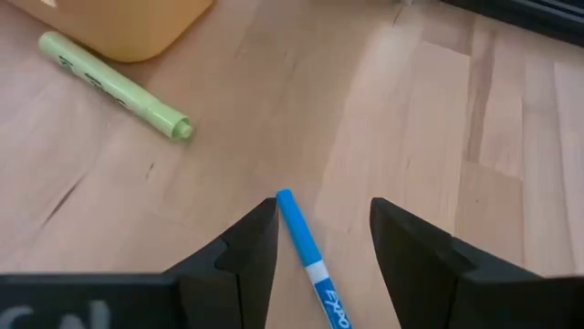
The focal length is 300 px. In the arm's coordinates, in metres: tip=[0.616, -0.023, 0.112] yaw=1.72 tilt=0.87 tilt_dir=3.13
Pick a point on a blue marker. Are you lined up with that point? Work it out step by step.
Blue marker: pixel (307, 248)
Going straight down, the gripper lands at: (284, 259)
Offset right in the image ≈ 0.012 m
Offset up in the image ≈ 0.006 m
Image right, in the arm's axes = (cos(yaw), sin(yaw)) = (cos(1.72), sin(1.72)) = (-0.149, 0.989)
Image up, in the arm's axes = (-sin(yaw), cos(yaw)) = (-0.989, -0.149)
Move = offset right * image right + offset up * image up = 0.012 * (-0.149, 0.989) + 0.006 * (-0.989, -0.149) = (-0.008, 0.011) m
New position = tip + move = (0.616, -0.023) + (-0.008, 0.011) = (0.608, -0.012) m
Distance to move = sqrt((-0.008)^2 + 0.011^2) = 0.014 m
Lined up (within 0.02 m)? 0.014 < 0.02, so yes
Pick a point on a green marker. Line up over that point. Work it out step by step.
Green marker: pixel (74, 58)
Going straight down, the gripper lands at: (284, 259)
Offset right in the image ≈ -0.149 m
Offset up in the image ≈ 0.121 m
Image right, in the arm's axes = (cos(yaw), sin(yaw)) = (cos(1.72), sin(1.72)) = (-0.149, 0.989)
Image up, in the arm's axes = (-sin(yaw), cos(yaw)) = (-0.989, -0.149)
Move = offset right * image right + offset up * image up = -0.149 * (-0.149, 0.989) + 0.121 * (-0.989, -0.149) = (-0.097, -0.165) m
New position = tip + move = (0.616, -0.023) + (-0.097, -0.165) = (0.519, -0.188) m
Distance to move = sqrt((-0.097)^2 + (-0.165)^2) = 0.191 m
Lined up to begin with (within 0.02 m)? 0.191 >= 0.02, so no
